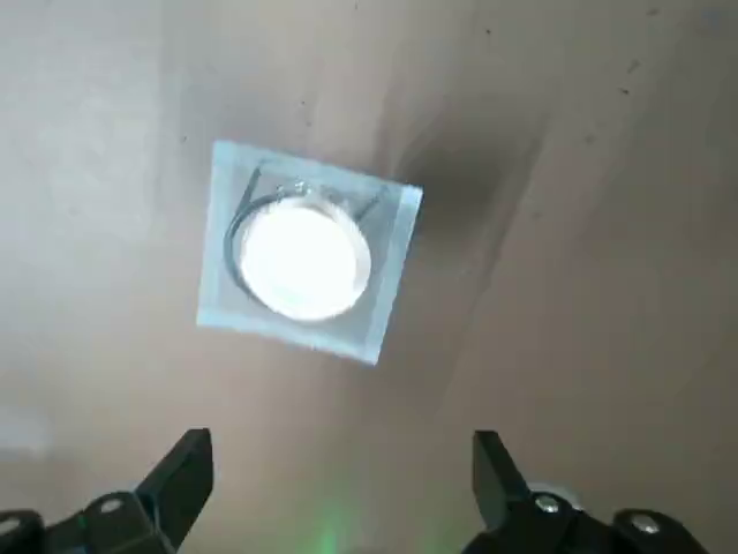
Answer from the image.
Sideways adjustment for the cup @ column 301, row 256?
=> Maybe 3.6 cm left.
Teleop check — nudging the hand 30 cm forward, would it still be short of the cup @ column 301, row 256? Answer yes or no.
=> No.
